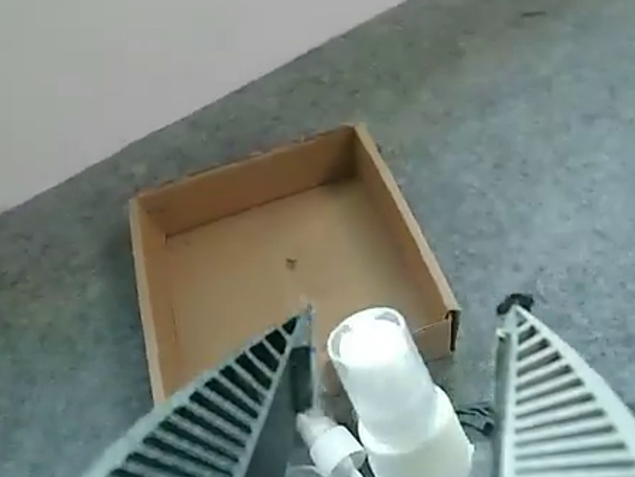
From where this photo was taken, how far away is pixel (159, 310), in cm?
35.5 cm.
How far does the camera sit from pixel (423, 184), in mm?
421 mm.
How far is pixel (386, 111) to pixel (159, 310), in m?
0.227 m.
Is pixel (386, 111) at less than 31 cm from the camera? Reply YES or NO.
NO.
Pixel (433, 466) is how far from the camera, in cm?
14.3 cm.
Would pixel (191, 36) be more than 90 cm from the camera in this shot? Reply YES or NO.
NO.
